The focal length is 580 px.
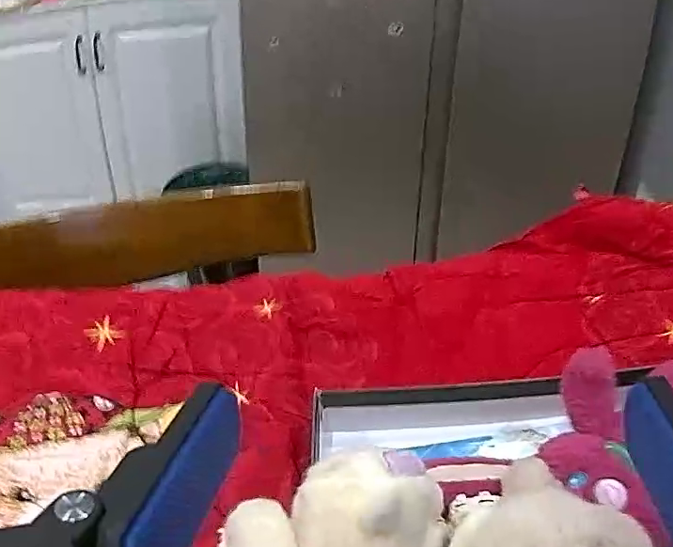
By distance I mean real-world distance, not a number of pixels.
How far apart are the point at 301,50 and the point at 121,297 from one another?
797 millimetres

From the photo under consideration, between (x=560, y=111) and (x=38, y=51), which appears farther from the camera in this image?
(x=38, y=51)

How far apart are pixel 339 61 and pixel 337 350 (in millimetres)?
850

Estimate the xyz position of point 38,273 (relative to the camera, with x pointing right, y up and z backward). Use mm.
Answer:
(-323, -5, -563)

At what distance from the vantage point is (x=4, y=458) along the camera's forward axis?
0.332 m

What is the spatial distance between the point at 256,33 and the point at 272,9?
0.057 meters

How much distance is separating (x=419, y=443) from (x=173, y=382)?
0.175 m

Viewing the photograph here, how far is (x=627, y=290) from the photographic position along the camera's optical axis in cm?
45.4

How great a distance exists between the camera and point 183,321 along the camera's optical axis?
43.8cm

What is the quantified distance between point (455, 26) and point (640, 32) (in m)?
0.435

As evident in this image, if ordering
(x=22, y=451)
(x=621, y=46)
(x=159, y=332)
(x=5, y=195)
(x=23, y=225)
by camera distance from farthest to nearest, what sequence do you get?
(x=5, y=195), (x=621, y=46), (x=23, y=225), (x=159, y=332), (x=22, y=451)

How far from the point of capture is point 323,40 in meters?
1.088

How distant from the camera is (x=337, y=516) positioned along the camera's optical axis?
21.4 centimetres

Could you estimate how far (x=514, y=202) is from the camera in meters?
1.331

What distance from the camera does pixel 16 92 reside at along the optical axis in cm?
147.1

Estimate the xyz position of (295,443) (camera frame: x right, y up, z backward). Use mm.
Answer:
(-28, -106, -353)

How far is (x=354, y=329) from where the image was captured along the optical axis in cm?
42.5

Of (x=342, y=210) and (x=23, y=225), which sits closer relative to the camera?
(x=23, y=225)

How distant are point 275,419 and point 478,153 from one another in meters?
1.020

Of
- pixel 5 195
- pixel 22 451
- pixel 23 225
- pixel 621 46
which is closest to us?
pixel 22 451

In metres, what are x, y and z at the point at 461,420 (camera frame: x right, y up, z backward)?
(0.075, -0.092, -0.346)

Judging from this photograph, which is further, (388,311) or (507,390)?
(388,311)

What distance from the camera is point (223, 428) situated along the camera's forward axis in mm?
113
